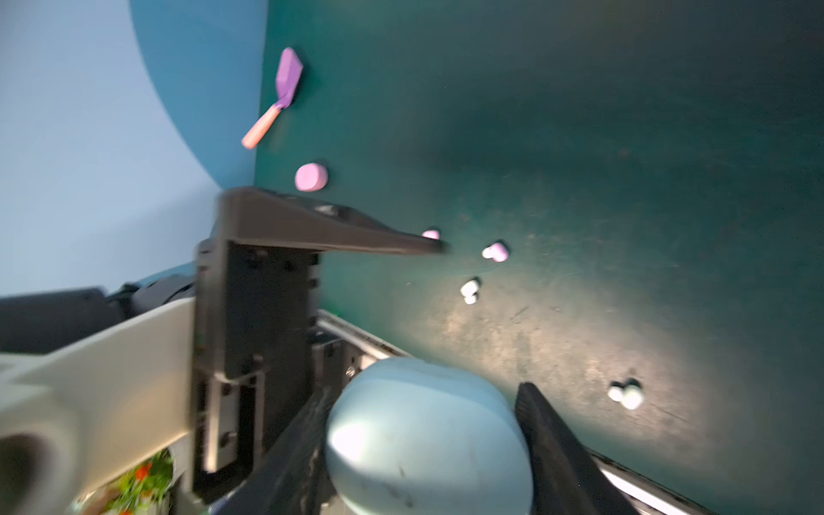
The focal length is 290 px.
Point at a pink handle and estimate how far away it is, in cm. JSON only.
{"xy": [262, 125], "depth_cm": 58.0}
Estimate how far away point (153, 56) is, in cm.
50.5
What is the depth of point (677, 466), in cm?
26.6
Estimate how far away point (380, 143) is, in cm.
44.5
